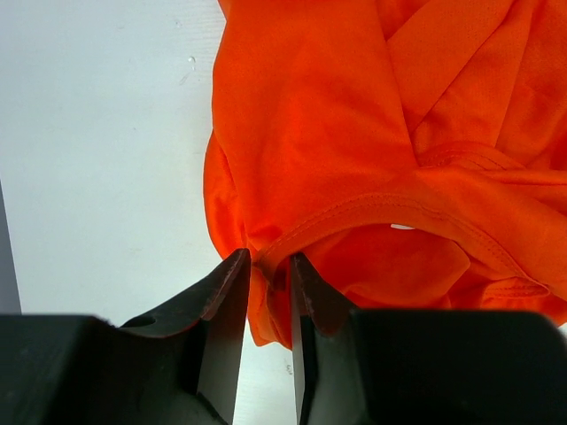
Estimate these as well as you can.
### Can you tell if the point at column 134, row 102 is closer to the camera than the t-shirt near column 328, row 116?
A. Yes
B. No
B. No

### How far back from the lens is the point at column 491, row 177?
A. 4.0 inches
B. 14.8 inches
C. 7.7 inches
C. 7.7 inches

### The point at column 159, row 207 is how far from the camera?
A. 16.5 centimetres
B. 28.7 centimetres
B. 28.7 centimetres

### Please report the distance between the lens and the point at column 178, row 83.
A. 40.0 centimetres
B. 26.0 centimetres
B. 26.0 centimetres

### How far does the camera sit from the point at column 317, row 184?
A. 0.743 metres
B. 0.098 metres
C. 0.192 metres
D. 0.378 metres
C. 0.192 metres

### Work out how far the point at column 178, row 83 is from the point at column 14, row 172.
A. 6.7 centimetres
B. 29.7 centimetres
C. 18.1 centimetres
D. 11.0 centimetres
C. 18.1 centimetres

